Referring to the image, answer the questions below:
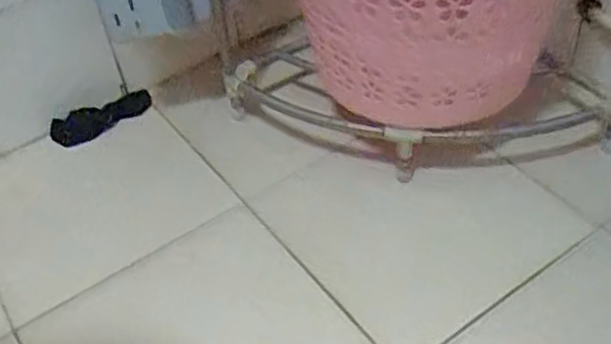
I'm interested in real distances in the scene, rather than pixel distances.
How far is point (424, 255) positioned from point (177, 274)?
323mm

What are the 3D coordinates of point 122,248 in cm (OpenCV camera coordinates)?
(-24.0, 10.0, 90.5)

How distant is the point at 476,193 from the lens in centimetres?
84.1

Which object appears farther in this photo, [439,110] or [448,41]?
[439,110]

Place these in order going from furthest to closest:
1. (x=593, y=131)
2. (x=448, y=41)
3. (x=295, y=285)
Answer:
(x=593, y=131)
(x=295, y=285)
(x=448, y=41)

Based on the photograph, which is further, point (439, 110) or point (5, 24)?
point (5, 24)

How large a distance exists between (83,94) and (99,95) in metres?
0.03

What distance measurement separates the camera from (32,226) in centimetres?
91.6

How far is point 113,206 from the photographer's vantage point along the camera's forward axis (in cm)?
93.4

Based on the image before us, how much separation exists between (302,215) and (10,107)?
0.43 m

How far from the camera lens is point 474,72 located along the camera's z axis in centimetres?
73.3

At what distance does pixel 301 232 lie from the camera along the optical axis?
97.5 cm

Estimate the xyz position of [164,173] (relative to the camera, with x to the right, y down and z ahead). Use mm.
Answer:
(-196, 2, 959)

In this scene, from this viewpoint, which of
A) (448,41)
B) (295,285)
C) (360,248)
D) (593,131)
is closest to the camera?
(448,41)

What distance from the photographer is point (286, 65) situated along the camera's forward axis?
97.4cm

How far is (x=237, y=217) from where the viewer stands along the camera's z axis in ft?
2.78

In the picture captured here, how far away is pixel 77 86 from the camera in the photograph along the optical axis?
3.314ft

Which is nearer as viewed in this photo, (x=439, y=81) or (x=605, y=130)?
(x=439, y=81)

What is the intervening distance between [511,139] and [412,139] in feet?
0.41

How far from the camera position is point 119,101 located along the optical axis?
106.0 centimetres

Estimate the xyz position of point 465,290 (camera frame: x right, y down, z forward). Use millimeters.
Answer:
(202, 150, 877)

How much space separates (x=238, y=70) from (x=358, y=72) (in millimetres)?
212

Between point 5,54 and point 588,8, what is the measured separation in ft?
2.51
